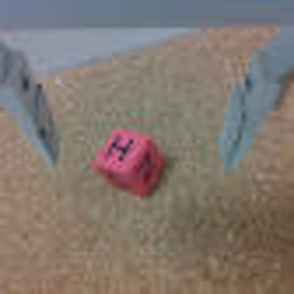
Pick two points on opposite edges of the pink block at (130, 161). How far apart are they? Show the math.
Physical span ≈ 4.2 cm
Edge pixels: (106, 147), (154, 176)
Apparent span = √((154 − 106)² + (176 − 147)²) = 56 px
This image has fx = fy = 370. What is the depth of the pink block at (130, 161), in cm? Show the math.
Distance from the camera = focal length × physical span ÷ apparent span = 370 × 4.2 ÷ 56 = 27.8 cm
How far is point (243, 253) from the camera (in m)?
0.228
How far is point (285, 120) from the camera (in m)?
0.277
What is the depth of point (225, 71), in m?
0.329
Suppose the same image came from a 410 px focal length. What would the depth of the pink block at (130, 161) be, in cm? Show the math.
Distance from the camera = focal length × physical span ÷ apparent span = 410 × 4.2 ÷ 56 = 30.8 cm
